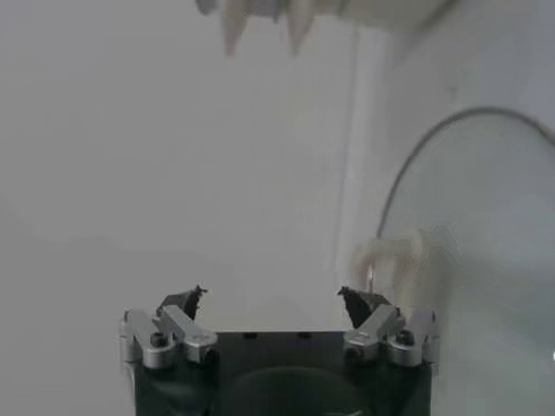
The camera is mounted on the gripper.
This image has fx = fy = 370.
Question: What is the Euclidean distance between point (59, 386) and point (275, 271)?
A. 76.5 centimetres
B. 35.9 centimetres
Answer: B

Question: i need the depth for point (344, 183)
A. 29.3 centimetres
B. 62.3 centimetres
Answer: B

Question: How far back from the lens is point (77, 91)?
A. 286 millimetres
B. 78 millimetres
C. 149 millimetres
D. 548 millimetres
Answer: D

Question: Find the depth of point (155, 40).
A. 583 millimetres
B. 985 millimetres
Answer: A

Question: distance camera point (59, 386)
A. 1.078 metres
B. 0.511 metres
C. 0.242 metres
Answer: B

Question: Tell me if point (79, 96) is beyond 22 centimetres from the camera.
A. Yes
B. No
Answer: A

